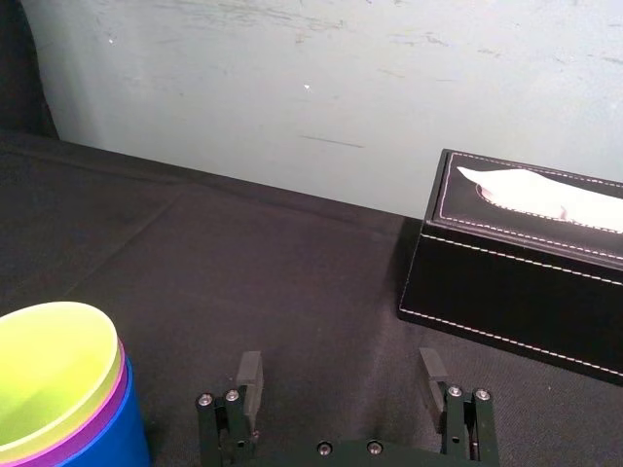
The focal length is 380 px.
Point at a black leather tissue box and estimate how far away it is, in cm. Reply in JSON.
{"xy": [516, 271], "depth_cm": 24.4}
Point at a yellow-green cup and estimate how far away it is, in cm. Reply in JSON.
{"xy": [59, 345], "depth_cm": 17.9}
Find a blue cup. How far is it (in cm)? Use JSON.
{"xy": [120, 447], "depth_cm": 16.2}
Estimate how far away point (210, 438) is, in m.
0.139
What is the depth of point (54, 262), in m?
0.337
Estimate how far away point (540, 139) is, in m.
0.564
